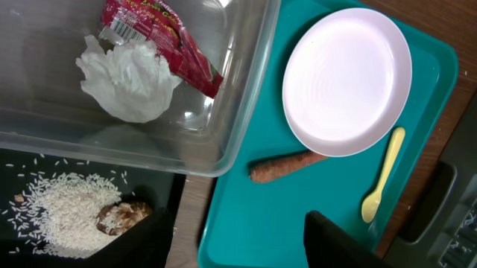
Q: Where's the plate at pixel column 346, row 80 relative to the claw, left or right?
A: right
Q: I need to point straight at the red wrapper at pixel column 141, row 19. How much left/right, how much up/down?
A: 9.6 cm left / 7.0 cm up
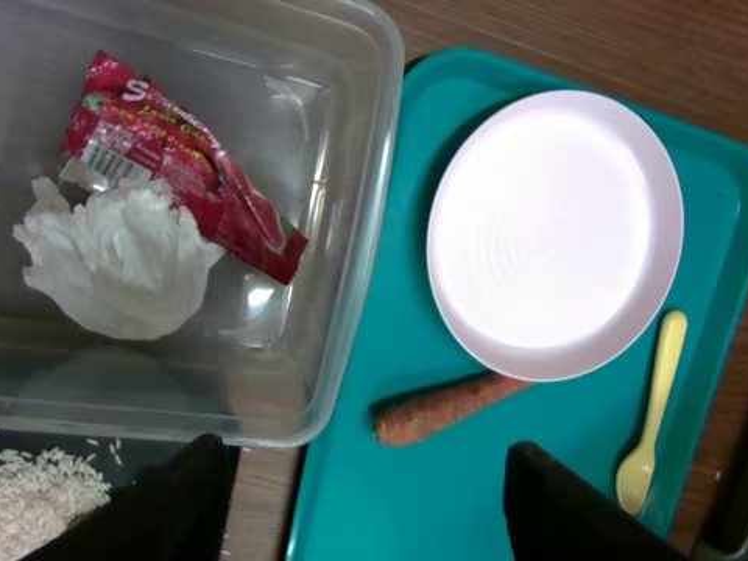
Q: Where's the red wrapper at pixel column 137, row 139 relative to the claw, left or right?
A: left
